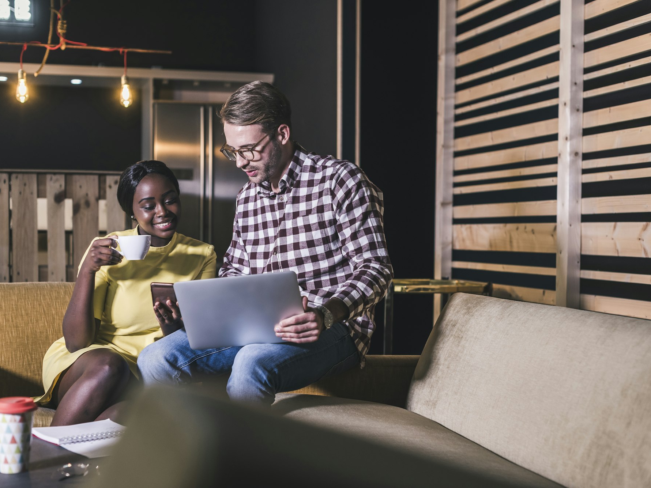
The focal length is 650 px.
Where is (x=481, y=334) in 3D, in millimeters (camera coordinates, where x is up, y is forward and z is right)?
(-252, 1805, 431)

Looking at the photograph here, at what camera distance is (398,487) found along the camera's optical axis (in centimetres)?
40

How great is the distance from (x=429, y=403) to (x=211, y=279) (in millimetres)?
750

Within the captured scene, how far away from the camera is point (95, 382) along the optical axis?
1.93 meters

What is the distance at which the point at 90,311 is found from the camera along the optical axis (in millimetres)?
2118

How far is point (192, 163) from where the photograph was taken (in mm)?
5690

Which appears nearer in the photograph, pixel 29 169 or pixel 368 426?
pixel 368 426

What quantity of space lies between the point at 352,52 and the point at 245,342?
254cm

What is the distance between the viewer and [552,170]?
3030mm

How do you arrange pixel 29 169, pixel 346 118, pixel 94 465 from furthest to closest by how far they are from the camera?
pixel 29 169, pixel 346 118, pixel 94 465

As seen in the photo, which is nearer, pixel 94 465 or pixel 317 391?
pixel 94 465

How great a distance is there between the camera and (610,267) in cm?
273

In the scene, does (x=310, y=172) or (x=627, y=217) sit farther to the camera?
(x=627, y=217)

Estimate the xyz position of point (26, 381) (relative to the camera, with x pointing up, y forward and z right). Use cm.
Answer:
(-49, 229, -107)

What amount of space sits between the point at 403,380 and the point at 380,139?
2092 mm

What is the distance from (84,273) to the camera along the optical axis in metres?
2.09

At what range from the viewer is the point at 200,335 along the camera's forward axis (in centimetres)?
178

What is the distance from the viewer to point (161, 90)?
6034 mm

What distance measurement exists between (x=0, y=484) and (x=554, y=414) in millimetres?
1147

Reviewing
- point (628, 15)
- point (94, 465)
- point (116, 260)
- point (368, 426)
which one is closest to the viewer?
point (94, 465)

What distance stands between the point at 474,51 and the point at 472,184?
0.75 meters

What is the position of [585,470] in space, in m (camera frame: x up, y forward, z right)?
(-0.45, 1.30, 0.52)

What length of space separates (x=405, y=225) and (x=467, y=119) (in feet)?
2.40
